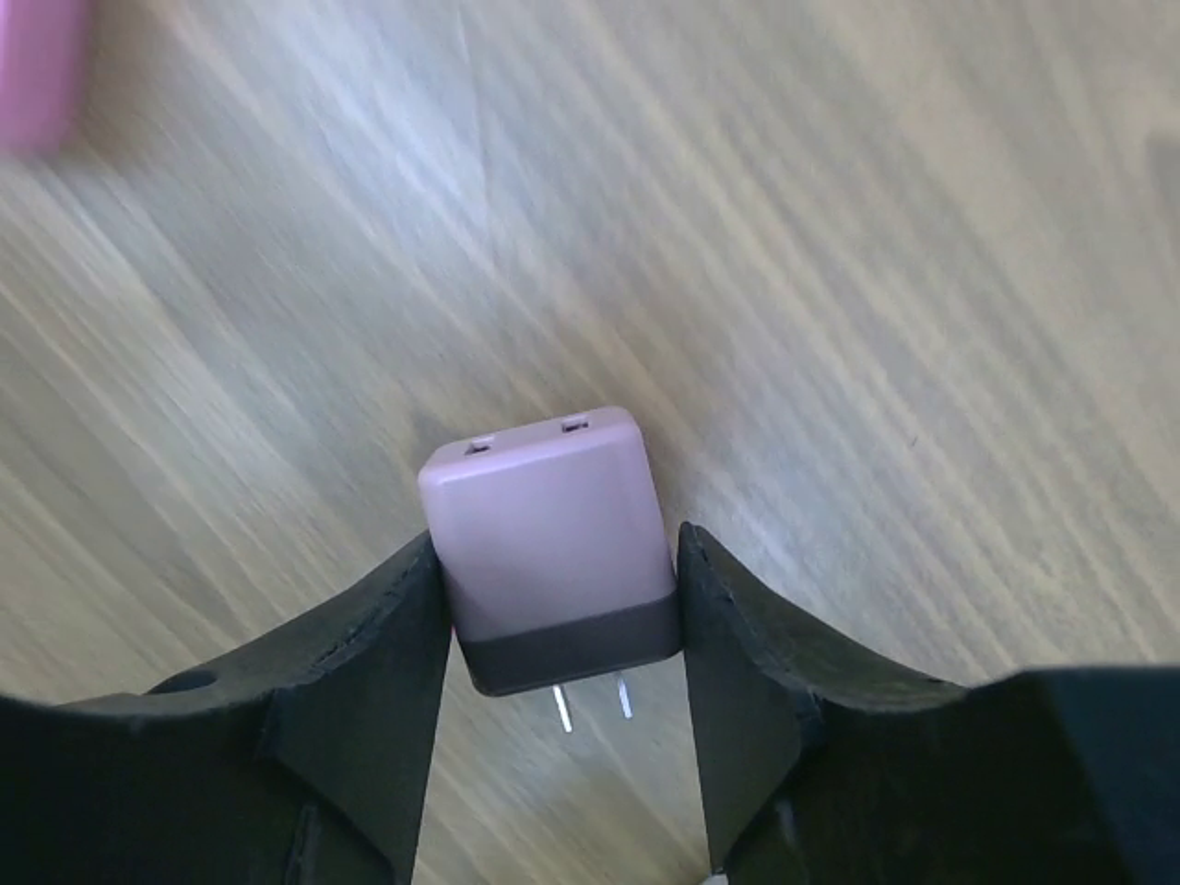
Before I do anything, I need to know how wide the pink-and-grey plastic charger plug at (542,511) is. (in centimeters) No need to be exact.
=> 4 centimeters
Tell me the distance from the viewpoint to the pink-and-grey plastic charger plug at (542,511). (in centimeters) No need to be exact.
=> Approximately 12 centimeters.
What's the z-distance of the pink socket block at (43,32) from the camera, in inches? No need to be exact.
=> It's roughly 6 inches from the lens.
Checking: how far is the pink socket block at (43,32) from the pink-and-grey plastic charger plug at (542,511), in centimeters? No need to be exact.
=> About 15 centimeters.
